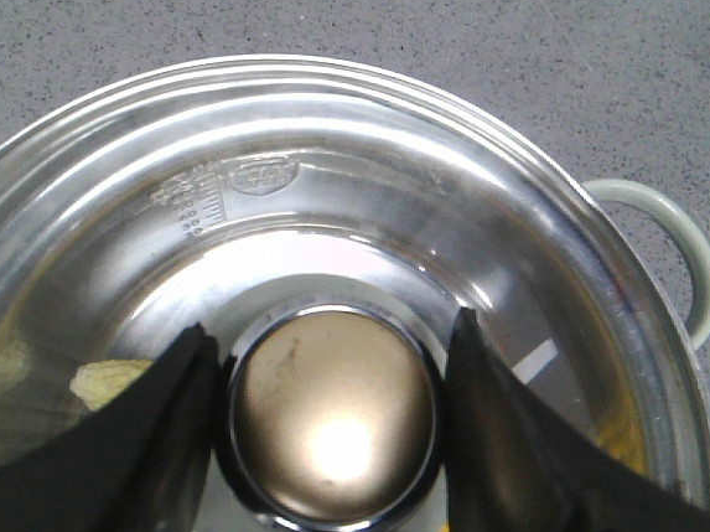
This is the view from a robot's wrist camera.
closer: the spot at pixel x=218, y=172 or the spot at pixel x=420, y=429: spot at pixel x=420, y=429
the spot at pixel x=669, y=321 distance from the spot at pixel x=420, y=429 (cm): 12.5
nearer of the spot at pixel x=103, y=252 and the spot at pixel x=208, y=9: spot at pixel x=103, y=252
